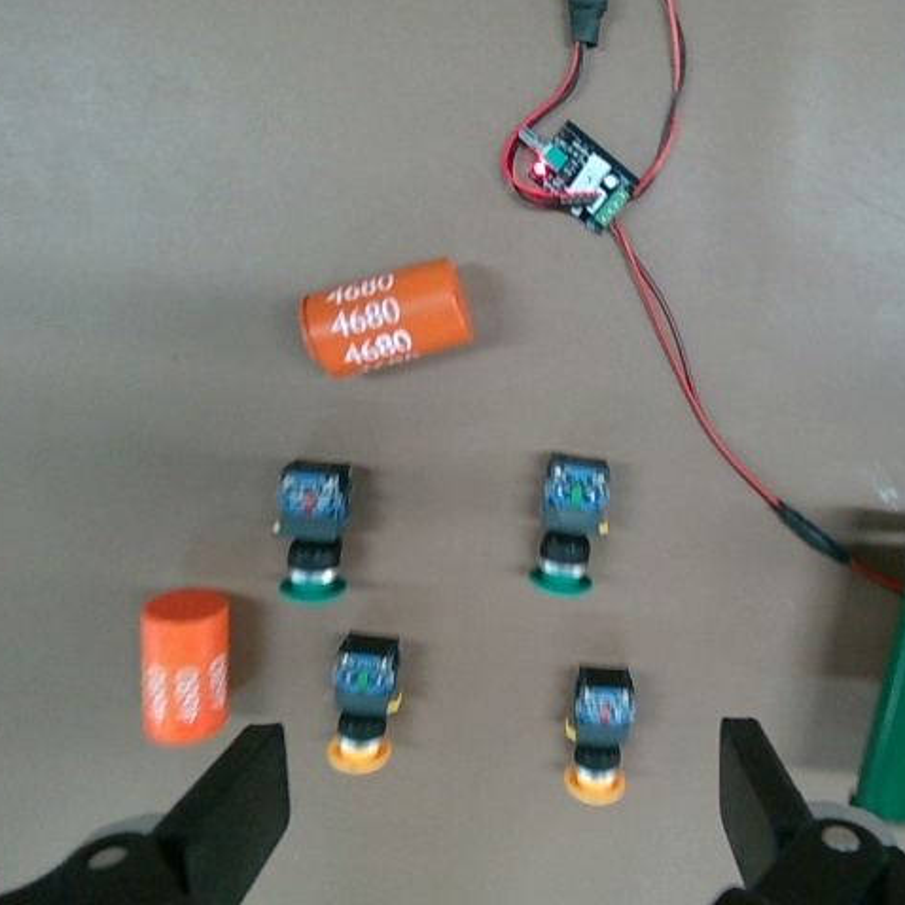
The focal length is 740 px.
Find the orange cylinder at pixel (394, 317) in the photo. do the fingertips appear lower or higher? lower
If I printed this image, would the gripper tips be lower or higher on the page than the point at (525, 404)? lower
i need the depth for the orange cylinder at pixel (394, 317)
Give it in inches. around 14.5 inches
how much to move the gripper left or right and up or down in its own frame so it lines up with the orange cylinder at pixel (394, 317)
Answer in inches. 2.8 inches left, 4.5 inches up
